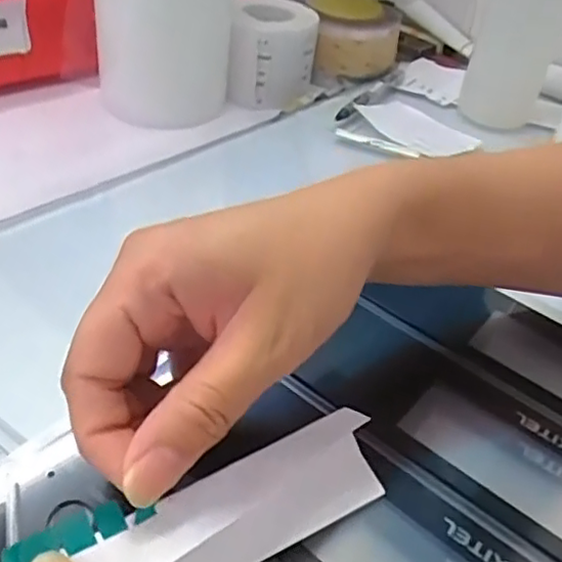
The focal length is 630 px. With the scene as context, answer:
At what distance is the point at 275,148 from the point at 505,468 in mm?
335

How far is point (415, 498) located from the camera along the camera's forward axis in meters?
0.26

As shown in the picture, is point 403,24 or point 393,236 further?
point 403,24

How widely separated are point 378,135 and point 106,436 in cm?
40.6

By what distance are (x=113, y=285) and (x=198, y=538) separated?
0.277 ft

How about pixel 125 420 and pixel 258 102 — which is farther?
pixel 258 102

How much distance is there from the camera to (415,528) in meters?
0.25

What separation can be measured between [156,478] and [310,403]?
112mm

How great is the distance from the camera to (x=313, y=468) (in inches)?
9.60

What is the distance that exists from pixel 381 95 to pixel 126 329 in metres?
0.47

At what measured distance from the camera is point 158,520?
7.82 inches

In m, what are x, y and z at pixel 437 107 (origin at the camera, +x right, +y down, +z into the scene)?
(0.149, -0.165, 0.598)

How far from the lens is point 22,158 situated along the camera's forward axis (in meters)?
0.50

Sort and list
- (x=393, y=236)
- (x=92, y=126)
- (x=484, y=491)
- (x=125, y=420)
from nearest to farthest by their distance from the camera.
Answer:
(x=125, y=420), (x=393, y=236), (x=484, y=491), (x=92, y=126)

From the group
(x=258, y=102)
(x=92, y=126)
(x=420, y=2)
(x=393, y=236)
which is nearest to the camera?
(x=393, y=236)

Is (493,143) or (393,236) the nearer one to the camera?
(393,236)

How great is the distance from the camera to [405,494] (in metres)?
0.26

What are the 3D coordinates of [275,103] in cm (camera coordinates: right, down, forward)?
(-0.5, -16.7, 59.2)

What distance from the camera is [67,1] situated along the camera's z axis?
52.8 centimetres

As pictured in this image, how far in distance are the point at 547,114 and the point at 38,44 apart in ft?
1.57

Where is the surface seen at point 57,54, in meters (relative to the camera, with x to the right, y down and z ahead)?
(-0.201, -0.204, 0.564)

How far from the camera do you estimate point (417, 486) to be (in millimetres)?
261

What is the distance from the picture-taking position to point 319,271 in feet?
0.70
